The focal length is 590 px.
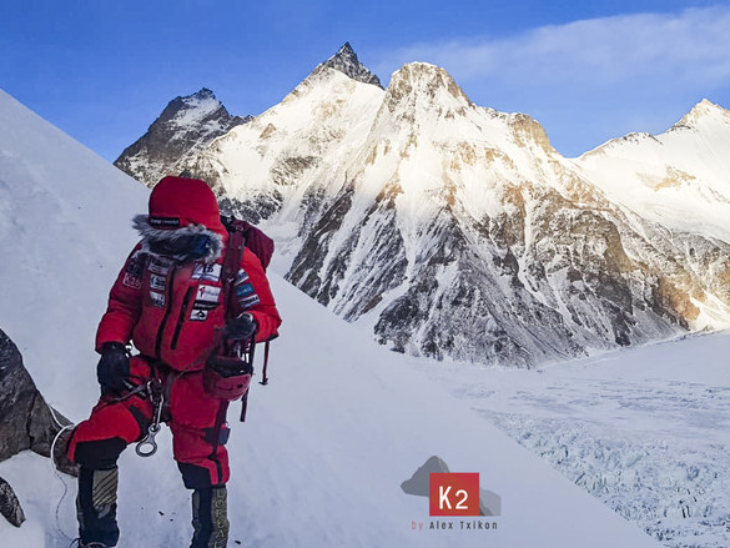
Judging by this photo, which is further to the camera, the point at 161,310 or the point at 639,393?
the point at 639,393

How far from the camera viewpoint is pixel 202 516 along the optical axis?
3.90 metres

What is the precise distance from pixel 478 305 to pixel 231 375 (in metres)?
70.0

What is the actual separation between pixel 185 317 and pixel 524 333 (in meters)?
71.4

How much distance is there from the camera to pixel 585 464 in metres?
16.2

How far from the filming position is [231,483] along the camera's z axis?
5.34 meters

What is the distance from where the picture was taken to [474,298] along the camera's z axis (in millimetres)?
72866

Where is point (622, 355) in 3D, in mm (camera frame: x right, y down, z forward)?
(30571, 9658, 70521)

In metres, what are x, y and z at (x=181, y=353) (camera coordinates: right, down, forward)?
(-1.20, 0.52, 3.84)

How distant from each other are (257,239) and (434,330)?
67440 mm

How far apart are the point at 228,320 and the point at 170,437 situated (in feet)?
8.28

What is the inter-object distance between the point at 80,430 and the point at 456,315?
228 ft

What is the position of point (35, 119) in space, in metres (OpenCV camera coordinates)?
(-7.05, -3.31, 12.52)

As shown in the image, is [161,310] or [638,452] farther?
[638,452]

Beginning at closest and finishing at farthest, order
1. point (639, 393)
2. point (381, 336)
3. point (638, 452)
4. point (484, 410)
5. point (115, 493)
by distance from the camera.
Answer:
1. point (115, 493)
2. point (638, 452)
3. point (484, 410)
4. point (639, 393)
5. point (381, 336)

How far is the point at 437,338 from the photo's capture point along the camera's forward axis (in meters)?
69.6

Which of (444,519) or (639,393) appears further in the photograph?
(639,393)

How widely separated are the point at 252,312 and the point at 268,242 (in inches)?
25.8

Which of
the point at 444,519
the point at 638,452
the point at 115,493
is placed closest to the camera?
the point at 115,493

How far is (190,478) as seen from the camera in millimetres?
3890

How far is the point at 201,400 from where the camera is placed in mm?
3908

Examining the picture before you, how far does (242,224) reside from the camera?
13.9 ft

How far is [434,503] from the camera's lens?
5.72 m
